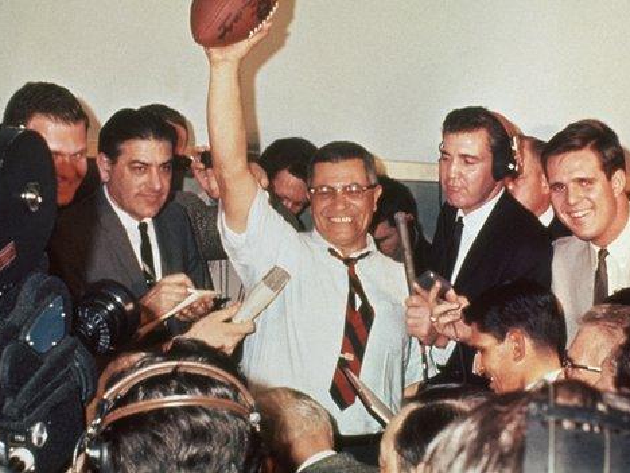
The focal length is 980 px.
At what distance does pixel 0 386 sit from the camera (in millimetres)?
1406

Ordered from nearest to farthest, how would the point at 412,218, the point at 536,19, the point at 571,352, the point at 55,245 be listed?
the point at 571,352 < the point at 55,245 < the point at 412,218 < the point at 536,19

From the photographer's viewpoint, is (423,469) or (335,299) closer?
(423,469)

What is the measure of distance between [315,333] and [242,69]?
1961 millimetres

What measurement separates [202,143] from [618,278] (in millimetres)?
2142

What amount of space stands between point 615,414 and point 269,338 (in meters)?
2.37

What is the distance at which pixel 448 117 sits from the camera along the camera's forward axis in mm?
3736

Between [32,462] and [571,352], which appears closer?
[32,462]

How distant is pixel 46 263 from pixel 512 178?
8.51ft

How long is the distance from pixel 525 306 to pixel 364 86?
2287 mm

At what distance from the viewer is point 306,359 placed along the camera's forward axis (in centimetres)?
325

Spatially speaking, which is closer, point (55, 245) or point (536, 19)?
point (55, 245)

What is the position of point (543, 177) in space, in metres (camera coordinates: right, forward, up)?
(0.93, 4.02, 0.24)

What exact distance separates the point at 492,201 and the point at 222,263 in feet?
4.10

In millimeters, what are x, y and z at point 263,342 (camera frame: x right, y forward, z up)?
(-176, 3302, -360)

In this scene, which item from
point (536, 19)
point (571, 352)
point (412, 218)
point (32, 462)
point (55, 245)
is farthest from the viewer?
point (536, 19)

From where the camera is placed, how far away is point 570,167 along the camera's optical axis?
340 centimetres

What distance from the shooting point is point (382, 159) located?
5.00 meters

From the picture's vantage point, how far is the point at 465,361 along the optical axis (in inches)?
132

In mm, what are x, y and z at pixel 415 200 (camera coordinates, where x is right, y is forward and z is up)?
(501, 4905, 182)

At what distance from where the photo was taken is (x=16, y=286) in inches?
60.2

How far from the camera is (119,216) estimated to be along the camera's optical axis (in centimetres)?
340

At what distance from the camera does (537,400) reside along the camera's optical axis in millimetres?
976
